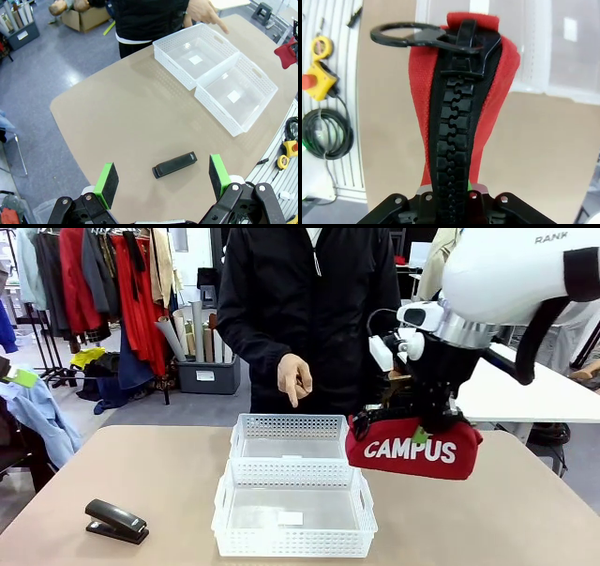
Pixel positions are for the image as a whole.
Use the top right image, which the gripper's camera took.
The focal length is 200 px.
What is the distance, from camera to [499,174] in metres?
0.419

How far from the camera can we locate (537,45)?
0.317 m

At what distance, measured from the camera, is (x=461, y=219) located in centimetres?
10.0

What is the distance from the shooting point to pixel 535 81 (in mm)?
326

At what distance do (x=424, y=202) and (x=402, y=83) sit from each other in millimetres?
286

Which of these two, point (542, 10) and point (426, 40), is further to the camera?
point (542, 10)

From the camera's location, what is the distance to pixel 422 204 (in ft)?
0.346

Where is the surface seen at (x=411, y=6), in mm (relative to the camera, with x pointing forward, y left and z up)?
(334, 74, 196)

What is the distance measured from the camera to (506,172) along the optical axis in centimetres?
41.9

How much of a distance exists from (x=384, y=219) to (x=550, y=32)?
0.336 metres

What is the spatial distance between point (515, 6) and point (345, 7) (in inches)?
16.62

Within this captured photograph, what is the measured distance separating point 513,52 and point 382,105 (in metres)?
0.308

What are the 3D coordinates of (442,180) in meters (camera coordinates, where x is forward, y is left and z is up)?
(0.097, 0.004, -0.035)

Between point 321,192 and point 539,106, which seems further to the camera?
point 321,192

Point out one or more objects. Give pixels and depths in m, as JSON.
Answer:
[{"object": "pouch", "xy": [495, 86], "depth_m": 0.103}]

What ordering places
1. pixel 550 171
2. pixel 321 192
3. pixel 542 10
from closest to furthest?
pixel 542 10 < pixel 550 171 < pixel 321 192

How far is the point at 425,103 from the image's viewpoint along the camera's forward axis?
3.91 inches

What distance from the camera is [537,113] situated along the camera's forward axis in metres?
0.395
